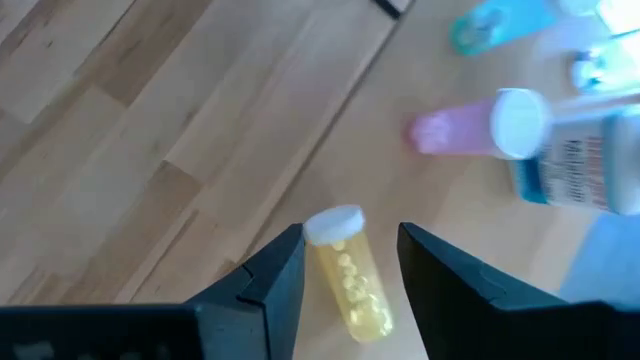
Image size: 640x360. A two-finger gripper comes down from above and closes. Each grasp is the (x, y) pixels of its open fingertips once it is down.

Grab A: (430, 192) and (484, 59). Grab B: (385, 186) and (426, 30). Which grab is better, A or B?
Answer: A

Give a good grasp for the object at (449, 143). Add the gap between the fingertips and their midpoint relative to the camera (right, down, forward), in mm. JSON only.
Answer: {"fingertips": [[462, 72], [465, 181]], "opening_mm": 49, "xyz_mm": [62, -24, 146]}

